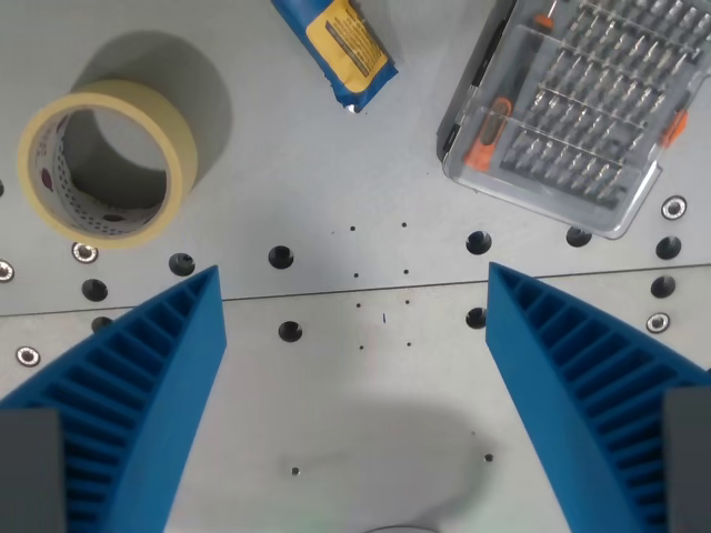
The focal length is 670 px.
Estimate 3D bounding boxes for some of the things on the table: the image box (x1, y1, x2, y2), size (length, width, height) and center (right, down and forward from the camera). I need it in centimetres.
1. beige masking tape roll: [18, 80, 198, 249], [9.6, 9.1, 5.2], [-14.9, -6.5, 42.2] cm

